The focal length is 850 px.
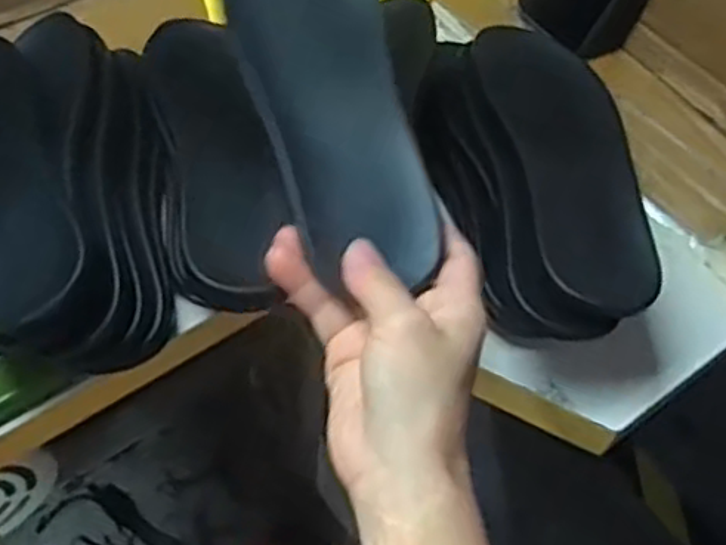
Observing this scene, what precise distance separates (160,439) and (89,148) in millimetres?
731

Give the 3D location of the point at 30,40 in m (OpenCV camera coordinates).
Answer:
(-0.229, -0.160, 0.562)

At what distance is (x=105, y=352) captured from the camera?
47.0cm

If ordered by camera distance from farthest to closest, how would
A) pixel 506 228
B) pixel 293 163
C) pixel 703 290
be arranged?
pixel 703 290 > pixel 506 228 > pixel 293 163

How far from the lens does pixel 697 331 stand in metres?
0.586

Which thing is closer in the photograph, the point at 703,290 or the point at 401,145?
the point at 401,145

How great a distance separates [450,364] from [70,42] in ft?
1.192

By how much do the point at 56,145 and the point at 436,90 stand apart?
10.57 inches

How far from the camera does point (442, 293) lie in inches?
15.70

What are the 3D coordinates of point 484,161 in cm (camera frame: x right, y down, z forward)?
(7.7, -7.3, 55.5)

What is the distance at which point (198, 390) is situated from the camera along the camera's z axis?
3.845 feet

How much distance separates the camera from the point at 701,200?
0.650m

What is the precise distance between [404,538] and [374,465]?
30 mm

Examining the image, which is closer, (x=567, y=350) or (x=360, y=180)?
(x=360, y=180)

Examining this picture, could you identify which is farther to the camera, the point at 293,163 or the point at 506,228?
the point at 506,228

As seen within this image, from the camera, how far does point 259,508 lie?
122.7 centimetres

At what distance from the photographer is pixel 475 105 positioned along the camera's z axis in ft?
1.889

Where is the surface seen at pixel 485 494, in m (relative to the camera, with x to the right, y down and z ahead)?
(0.182, 0.331, 1.344)

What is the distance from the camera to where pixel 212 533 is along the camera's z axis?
1.241 metres

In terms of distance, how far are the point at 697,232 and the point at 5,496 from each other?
21.49 inches

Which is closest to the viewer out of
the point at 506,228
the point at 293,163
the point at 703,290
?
the point at 293,163

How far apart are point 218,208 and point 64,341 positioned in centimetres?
15.5

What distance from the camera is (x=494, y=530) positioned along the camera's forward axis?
1.357m
